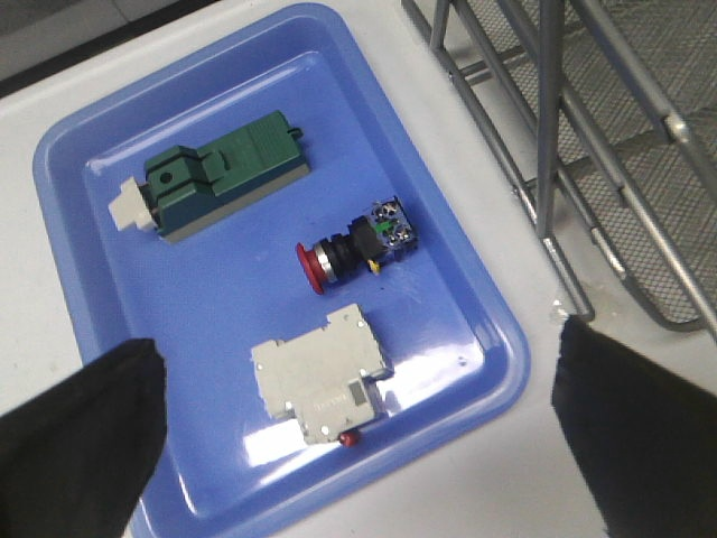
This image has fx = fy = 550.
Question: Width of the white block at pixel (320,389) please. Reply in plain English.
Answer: The span of the white block at pixel (320,389) from edge to edge is 8 centimeters.

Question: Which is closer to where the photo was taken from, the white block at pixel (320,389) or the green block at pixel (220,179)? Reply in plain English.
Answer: Depth-wise, of the white block at pixel (320,389) and the green block at pixel (220,179), the nearer is the white block.

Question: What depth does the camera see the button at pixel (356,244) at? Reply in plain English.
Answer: The button at pixel (356,244) sits 36 centimeters from the camera.

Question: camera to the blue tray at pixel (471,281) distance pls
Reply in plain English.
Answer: The z-distance from the camera to the blue tray at pixel (471,281) is 34 centimeters.

